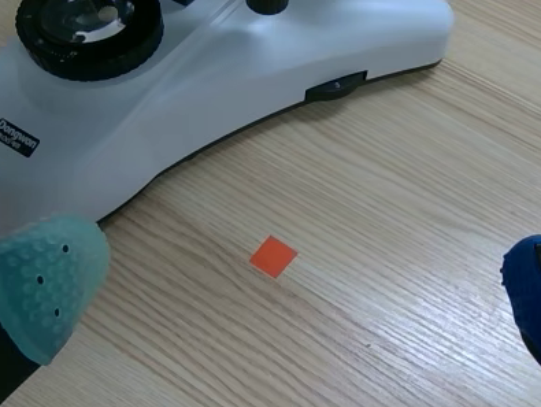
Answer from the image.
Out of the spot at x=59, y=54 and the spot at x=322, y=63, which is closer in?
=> spot at x=59, y=54
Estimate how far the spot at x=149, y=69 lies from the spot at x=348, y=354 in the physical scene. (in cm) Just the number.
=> 17.0
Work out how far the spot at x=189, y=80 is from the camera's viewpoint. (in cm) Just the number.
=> 27.7
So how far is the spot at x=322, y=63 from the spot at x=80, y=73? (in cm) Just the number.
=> 12.9
